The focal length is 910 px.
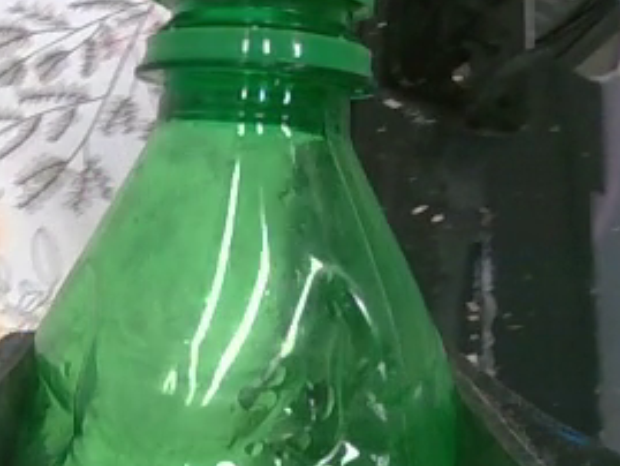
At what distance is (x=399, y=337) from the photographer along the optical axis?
4.28 inches

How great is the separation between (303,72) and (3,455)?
6.4cm

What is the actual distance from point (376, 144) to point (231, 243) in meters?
0.283

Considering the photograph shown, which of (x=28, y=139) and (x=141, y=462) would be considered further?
(x=28, y=139)

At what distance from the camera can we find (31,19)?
331mm

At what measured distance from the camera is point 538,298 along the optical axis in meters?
0.378

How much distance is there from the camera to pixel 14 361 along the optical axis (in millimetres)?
126

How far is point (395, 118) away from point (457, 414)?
28.1cm

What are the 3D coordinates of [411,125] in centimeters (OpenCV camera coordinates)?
(4.3, -4.6, 39.3)

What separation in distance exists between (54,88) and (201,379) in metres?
0.249

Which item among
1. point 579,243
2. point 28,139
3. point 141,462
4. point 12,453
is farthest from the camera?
point 579,243

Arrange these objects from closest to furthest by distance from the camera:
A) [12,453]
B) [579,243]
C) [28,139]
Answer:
[12,453]
[28,139]
[579,243]

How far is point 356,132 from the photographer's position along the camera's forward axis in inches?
14.94

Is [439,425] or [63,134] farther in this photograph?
[63,134]

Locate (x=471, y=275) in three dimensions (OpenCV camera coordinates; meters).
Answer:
(0.065, 0.017, 0.371)

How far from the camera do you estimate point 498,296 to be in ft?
1.214

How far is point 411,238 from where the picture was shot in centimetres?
36.8

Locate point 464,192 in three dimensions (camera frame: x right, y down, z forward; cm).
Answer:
(6.5, -1.7, 38.9)

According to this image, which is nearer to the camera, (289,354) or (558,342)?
(289,354)

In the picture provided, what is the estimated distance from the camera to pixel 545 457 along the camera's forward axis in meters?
0.095

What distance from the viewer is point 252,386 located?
0.098 meters

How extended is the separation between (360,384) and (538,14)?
38.9 cm
